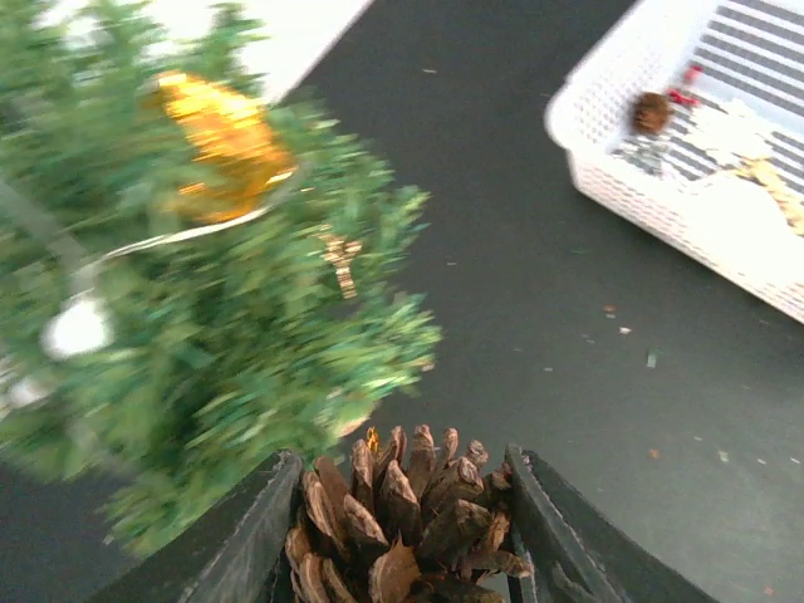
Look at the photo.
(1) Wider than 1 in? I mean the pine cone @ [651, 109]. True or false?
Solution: True.
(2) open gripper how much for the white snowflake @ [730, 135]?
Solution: Around 3.4 in across.
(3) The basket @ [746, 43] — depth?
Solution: The depth is 19.0 in.
